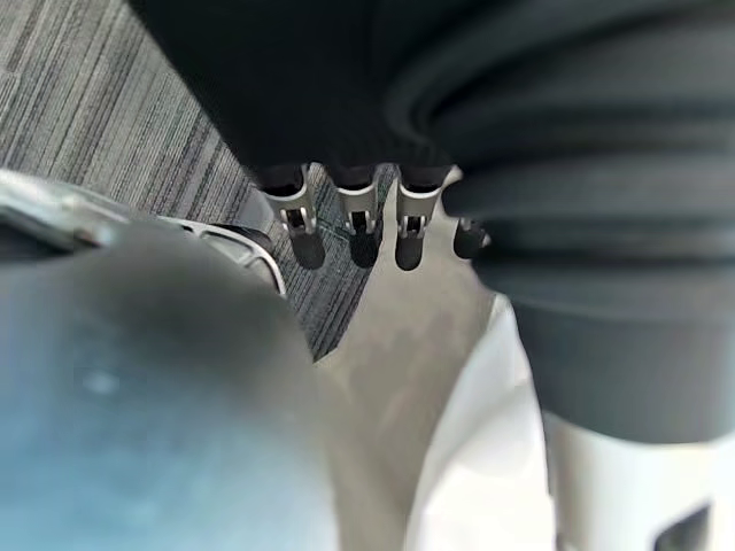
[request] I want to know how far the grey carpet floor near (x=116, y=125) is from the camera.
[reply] 52 centimetres
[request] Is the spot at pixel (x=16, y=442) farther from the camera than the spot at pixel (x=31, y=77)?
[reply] no
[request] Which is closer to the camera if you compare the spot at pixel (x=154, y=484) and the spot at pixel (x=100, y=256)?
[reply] the spot at pixel (x=154, y=484)
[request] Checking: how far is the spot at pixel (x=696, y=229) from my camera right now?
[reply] 5 centimetres
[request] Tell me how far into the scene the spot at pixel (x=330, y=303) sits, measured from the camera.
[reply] 69 centimetres
